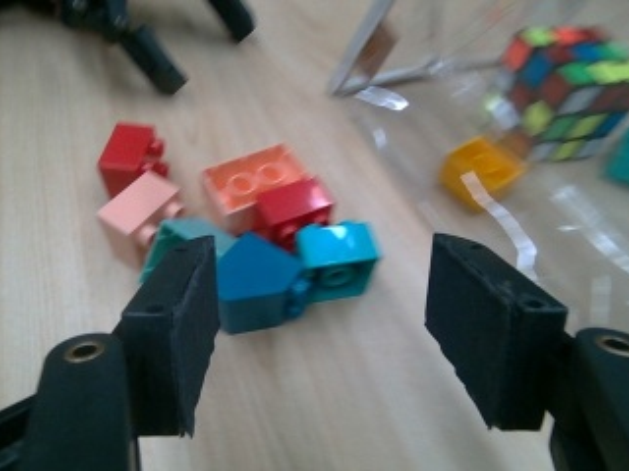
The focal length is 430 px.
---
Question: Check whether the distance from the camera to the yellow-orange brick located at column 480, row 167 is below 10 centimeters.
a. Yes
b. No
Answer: b.

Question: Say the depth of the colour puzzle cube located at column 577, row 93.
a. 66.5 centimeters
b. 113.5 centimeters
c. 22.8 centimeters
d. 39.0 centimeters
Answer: c.

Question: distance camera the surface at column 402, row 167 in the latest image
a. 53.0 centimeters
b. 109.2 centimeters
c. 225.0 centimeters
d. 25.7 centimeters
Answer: d.

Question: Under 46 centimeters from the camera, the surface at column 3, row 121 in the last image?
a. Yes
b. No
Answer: a.

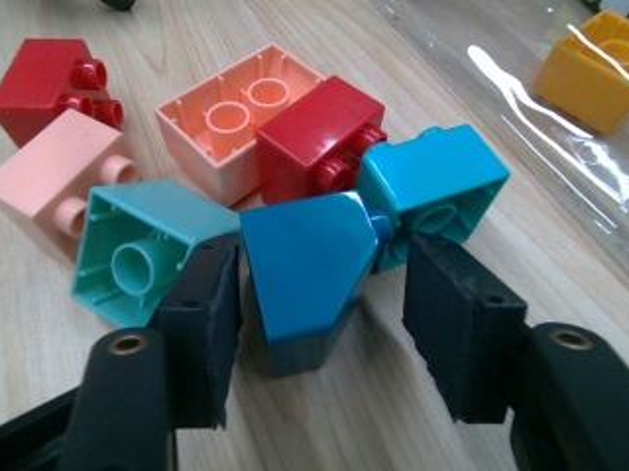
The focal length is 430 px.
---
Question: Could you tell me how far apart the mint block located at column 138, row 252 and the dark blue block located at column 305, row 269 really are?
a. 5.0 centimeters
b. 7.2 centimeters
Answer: a.

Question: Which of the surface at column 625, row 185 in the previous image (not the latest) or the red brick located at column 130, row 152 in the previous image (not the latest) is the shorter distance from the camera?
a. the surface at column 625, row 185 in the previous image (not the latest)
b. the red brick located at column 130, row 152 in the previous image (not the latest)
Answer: b.

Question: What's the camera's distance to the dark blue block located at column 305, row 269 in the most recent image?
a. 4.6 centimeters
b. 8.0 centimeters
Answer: b.

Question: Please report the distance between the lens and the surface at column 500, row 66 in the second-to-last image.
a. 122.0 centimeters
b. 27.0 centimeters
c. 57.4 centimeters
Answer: b.

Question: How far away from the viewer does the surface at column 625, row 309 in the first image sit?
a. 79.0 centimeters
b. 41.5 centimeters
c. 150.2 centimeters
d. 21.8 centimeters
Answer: d.

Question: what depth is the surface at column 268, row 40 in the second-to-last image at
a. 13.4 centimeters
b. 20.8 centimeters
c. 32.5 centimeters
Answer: c.

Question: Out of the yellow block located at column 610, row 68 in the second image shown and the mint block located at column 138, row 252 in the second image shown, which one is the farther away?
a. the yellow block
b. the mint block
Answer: a.

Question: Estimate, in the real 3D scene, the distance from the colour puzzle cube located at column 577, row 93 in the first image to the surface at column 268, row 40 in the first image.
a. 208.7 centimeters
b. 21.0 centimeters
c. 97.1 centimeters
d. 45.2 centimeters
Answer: b.

